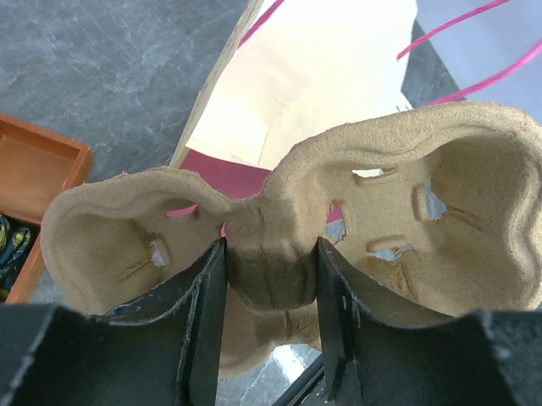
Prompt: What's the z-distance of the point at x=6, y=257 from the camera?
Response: 11.3 in.

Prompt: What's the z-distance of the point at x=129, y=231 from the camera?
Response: 6.3 in.

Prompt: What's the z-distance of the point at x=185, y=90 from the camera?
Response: 18.0 in.

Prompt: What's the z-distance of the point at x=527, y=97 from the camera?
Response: 27.0 in.

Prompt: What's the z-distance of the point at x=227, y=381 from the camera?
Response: 15.3 in.

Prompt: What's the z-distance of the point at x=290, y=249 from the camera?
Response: 4.9 in.

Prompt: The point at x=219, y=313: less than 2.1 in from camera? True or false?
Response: False.

